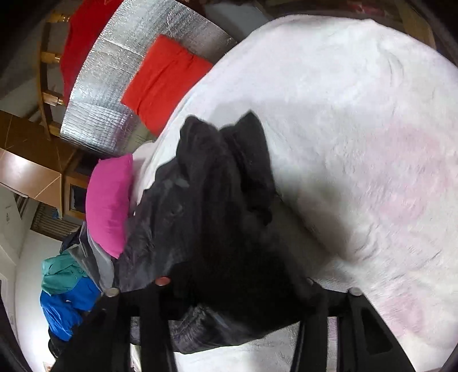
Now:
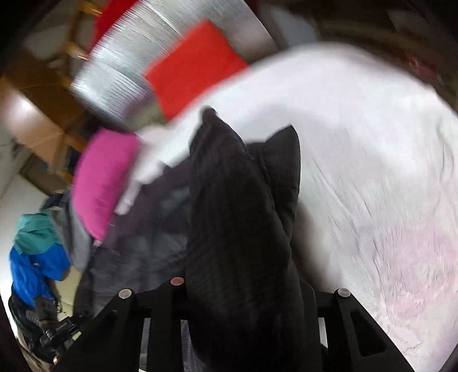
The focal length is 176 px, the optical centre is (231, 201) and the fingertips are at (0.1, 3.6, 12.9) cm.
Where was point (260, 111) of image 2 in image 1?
[226, 101]
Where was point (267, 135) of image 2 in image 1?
[236, 120]
